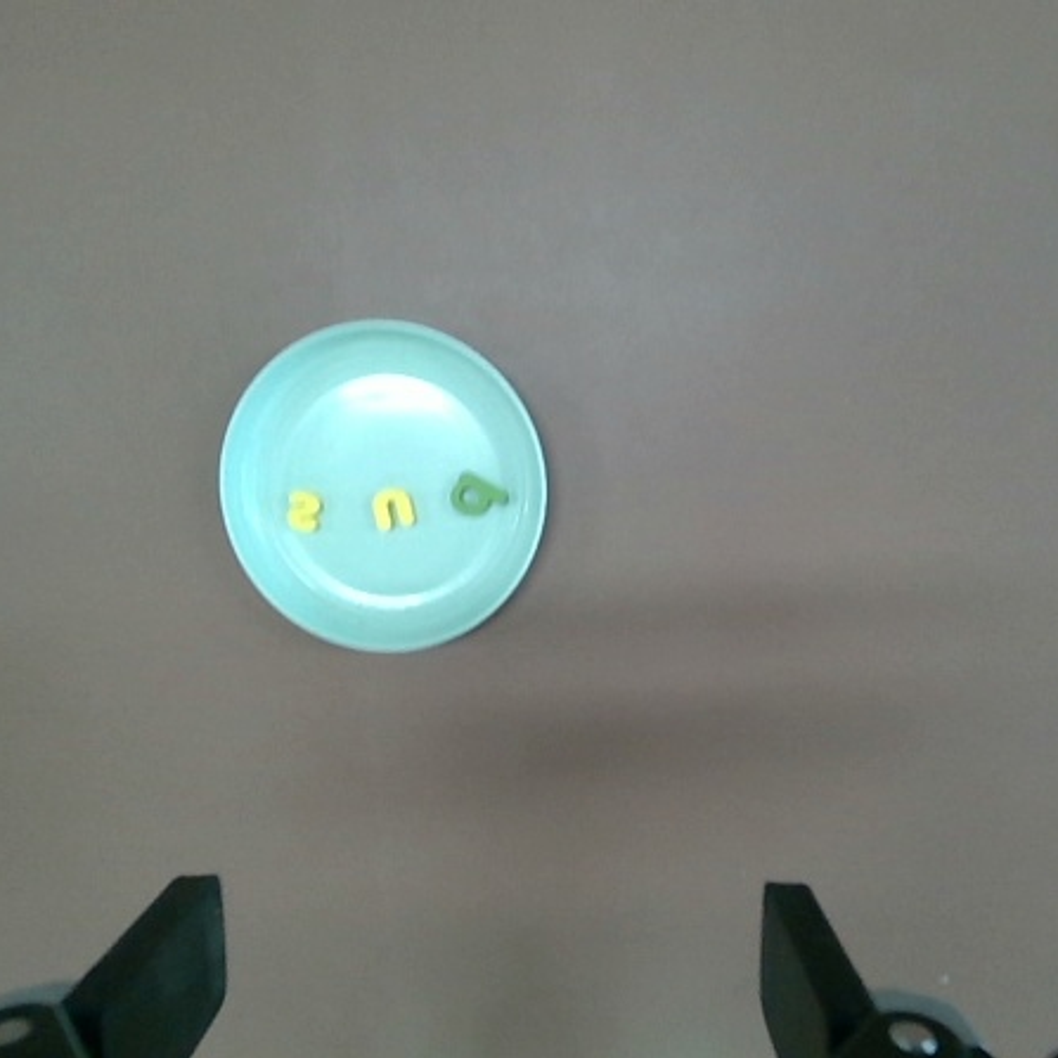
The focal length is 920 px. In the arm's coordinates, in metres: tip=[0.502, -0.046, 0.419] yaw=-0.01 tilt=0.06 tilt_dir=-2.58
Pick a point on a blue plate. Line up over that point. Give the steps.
Blue plate: at (379, 460)
Spot straight below the gripper: (569, 569)
Offset right in the picture ~ -0.117 m
Offset up in the picture ~ 0.070 m
Picture right, in the arm's axes = (cos(yaw), sin(yaw)) = (cos(-0.01), sin(-0.01)) = (1.000, -0.010)
Picture up, in the arm's axes = (-sin(yaw), cos(yaw)) = (0.010, 1.000)
Move = offset right * picture right + offset up * picture up = -0.117 * (1.000, -0.010) + 0.070 * (0.010, 1.000) = (-0.116, 0.071) m
Goal = tip + move = (0.502, -0.046) + (-0.116, 0.071) = (0.386, 0.025) m
Distance to move = sqrt((-0.116)**2 + 0.071**2) = 0.136 m
Lined up before the move (within 0.02 m)? 0.136 >= 0.02, so no
